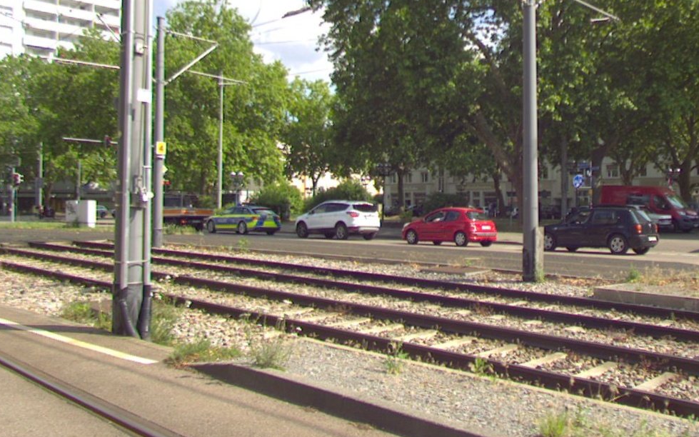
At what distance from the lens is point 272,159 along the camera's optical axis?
79.8 metres

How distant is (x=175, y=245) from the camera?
25.5 meters

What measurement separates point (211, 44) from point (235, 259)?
206 feet

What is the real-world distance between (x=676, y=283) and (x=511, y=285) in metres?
3.20

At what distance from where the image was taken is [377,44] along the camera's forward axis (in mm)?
38488

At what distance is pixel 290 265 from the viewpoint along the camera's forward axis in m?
18.8

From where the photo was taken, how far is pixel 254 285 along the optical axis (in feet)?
48.2

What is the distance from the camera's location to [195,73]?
2546 inches

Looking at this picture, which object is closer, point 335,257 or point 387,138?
point 335,257

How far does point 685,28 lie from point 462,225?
20081mm

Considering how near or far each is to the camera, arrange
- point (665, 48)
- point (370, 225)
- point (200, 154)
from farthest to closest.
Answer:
point (200, 154) → point (665, 48) → point (370, 225)

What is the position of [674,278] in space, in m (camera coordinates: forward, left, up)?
(13.51, -6.40, -1.15)

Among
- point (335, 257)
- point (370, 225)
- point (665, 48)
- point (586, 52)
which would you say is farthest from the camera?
point (665, 48)

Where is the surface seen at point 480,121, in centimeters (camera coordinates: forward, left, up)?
(3804, -714, 509)

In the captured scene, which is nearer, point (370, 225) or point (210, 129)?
point (370, 225)

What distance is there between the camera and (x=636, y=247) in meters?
20.8

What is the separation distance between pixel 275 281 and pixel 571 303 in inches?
242

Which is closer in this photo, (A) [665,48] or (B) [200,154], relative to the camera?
(A) [665,48]

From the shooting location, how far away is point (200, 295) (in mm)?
13351

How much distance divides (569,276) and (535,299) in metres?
2.43

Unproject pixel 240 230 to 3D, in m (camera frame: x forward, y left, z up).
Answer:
(36.52, 5.33, -0.55)

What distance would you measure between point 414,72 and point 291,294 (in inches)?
797

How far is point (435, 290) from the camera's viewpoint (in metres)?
13.6
